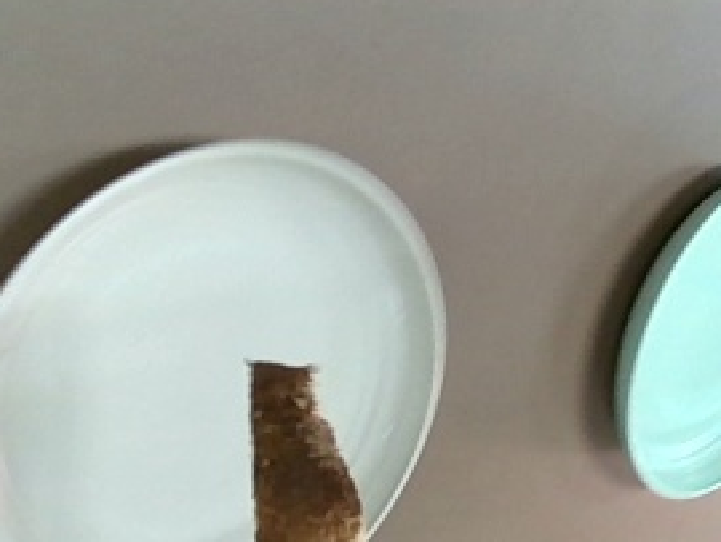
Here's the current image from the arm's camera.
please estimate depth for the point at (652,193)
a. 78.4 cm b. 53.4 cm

b. 53.4 cm

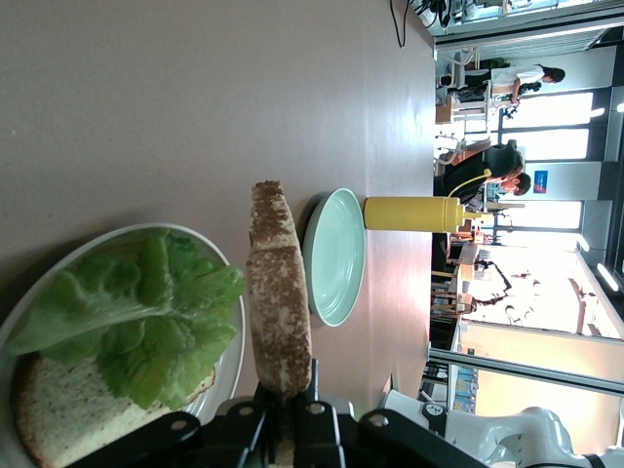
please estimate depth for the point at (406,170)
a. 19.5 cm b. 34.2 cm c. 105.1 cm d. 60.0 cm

c. 105.1 cm

